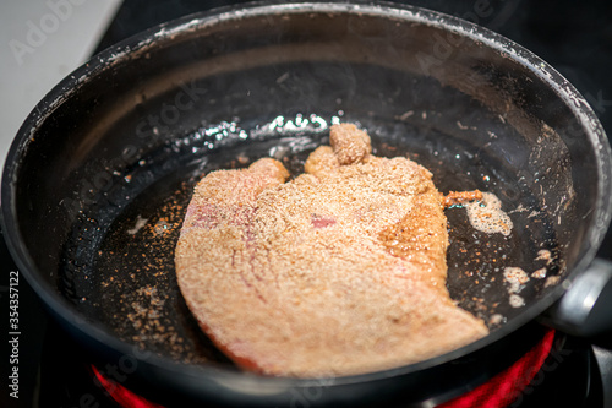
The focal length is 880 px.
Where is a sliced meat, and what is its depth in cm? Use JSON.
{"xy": [322, 265], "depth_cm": 35.5}
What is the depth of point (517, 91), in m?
0.40
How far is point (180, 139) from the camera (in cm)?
44.1
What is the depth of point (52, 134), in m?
0.38
